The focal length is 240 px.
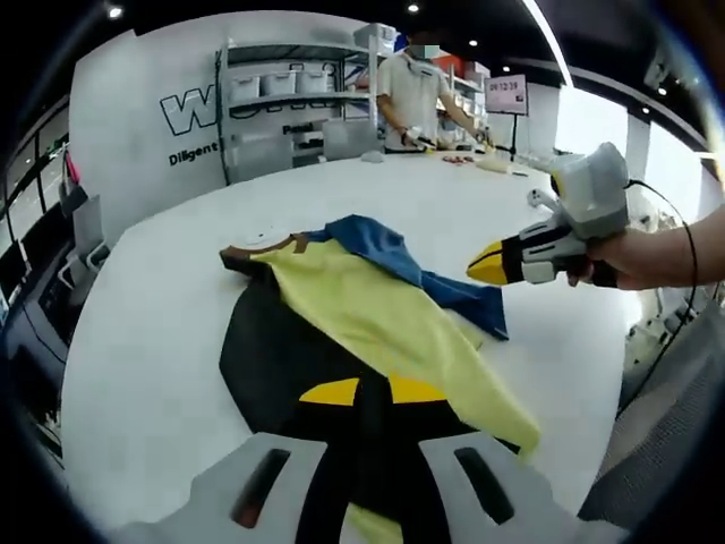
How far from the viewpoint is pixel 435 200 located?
0.564 metres

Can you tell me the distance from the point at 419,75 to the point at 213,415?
164.6 cm

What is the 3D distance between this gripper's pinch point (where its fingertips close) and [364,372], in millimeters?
69

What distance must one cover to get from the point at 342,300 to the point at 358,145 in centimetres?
228.5

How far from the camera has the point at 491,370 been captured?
7.39 inches

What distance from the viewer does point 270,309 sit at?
223 millimetres

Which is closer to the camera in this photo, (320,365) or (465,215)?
(320,365)

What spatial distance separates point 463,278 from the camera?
1.004ft

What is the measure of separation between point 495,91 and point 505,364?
7.640 ft

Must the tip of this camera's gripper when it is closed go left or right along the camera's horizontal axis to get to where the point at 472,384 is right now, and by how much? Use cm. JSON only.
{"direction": "right", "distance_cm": 9.2}

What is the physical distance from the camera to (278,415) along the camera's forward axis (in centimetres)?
14.7

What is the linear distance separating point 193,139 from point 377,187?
225.2 centimetres

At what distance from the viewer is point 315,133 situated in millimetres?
2190

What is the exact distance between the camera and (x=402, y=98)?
3.749 feet

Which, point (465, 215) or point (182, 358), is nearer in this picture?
point (182, 358)

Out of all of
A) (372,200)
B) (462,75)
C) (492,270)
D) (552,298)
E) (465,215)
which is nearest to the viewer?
(492,270)

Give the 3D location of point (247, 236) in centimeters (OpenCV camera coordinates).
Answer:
(-23.0, -6.7, 41.4)

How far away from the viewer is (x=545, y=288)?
28.1 cm

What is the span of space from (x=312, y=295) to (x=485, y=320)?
0.197m

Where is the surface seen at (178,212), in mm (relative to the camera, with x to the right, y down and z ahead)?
(-649, -202, 615)

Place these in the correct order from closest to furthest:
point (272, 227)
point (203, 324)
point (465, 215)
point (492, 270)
point (492, 270) < point (203, 324) < point (272, 227) < point (465, 215)

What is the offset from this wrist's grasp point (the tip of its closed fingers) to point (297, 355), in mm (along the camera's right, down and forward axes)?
(-57, 20, 64)

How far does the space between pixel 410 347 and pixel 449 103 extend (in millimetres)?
1608

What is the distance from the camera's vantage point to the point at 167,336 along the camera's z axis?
21.1 centimetres

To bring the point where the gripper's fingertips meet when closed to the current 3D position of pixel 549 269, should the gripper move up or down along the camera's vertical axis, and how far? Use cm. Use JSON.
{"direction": "up", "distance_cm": 5.2}

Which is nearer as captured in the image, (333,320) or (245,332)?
(245,332)

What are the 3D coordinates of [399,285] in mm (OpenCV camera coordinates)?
(35, 15, 268)
